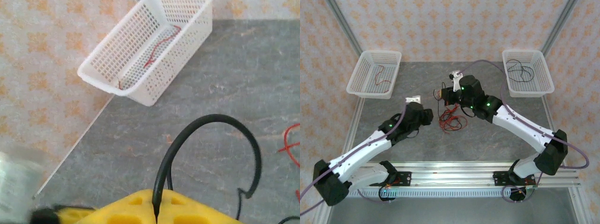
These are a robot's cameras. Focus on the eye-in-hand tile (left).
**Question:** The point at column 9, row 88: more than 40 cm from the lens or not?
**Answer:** yep

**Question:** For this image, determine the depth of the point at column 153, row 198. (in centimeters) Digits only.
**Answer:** 8.1

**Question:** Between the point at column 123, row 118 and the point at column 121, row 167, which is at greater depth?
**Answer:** point at column 123, row 118

